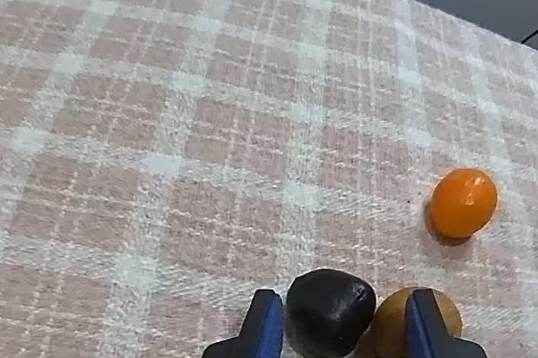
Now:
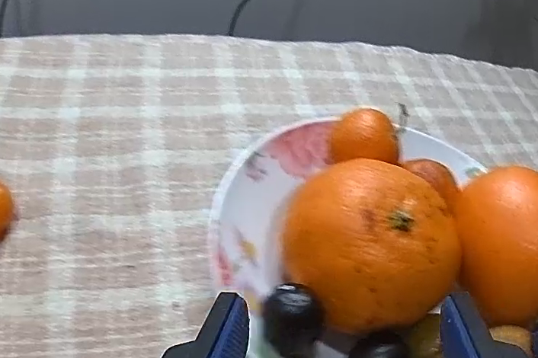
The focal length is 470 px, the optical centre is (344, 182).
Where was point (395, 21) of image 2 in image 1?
out of view
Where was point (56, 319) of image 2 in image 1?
[533, 336]
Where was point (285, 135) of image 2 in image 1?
out of view
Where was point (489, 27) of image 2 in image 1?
out of view
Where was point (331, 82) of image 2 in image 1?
out of view
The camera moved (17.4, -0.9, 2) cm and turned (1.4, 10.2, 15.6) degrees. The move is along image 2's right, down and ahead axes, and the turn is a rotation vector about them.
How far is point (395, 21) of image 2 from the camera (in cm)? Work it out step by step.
Same point in image 1: out of view, so can't triangulate
Depth ≈ 56.8 cm
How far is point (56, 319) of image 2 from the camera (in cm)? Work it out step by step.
Same point in image 1: (533, 336)
Lens distortion: too large to triangulate
Depth ≈ 15.8 cm
